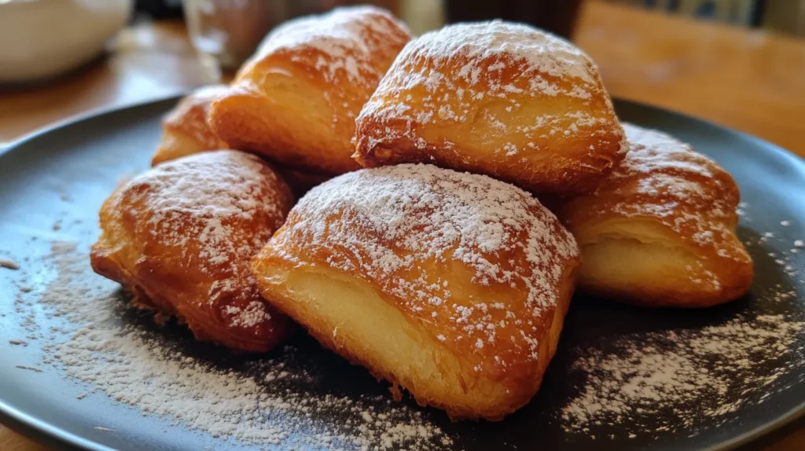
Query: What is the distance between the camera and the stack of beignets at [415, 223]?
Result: 195 mm
